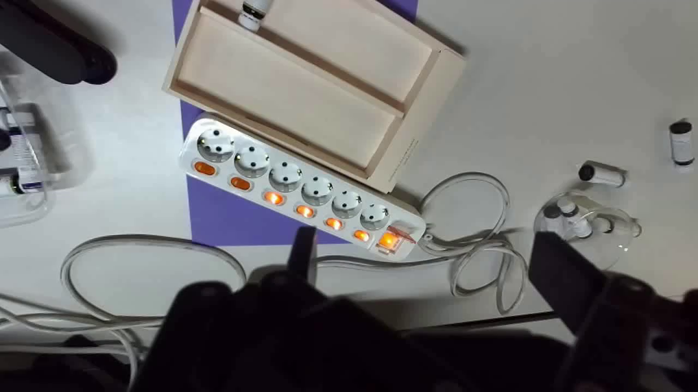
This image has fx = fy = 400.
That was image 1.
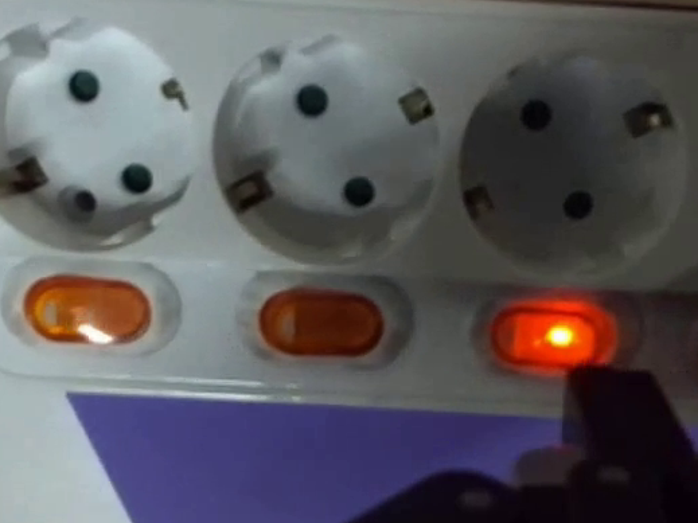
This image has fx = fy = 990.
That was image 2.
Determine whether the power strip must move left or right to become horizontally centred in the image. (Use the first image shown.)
right
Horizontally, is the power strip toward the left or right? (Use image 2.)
right
